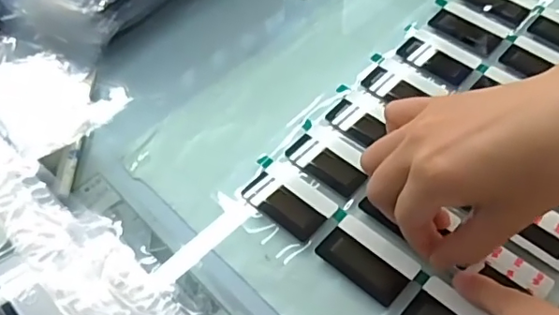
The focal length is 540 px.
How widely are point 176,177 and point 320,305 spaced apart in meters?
0.131

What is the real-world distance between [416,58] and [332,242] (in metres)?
0.163

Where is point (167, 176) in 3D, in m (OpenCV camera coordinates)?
(-0.075, 0.013, 0.363)

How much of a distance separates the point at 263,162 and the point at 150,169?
7.8cm

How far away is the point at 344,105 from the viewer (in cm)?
37.8

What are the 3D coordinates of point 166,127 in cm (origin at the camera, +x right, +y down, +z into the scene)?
(-8.0, -2.0, 38.6)

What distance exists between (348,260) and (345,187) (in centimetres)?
5.1

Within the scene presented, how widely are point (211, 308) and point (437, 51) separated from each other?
0.246 m

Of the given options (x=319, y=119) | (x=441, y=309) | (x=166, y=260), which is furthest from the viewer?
(x=319, y=119)

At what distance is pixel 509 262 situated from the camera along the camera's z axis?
303mm

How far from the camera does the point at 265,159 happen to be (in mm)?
356

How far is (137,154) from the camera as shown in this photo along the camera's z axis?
0.374 meters

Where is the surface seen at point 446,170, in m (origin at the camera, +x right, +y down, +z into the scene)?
(0.076, 0.006, 0.246)

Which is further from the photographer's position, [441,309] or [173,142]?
[173,142]

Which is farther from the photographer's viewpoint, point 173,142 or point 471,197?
point 173,142

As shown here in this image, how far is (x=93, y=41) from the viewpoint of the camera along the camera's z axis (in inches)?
15.98

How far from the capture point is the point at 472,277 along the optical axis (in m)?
0.291

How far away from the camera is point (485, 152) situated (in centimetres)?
24.1

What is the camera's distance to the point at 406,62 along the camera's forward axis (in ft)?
1.307

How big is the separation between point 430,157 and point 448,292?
92 mm

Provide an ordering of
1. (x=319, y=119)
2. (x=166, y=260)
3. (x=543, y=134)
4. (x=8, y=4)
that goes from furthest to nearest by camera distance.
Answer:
(x=8, y=4) → (x=319, y=119) → (x=166, y=260) → (x=543, y=134)

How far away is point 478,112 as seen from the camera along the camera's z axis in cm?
25.8

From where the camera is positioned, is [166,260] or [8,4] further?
[8,4]
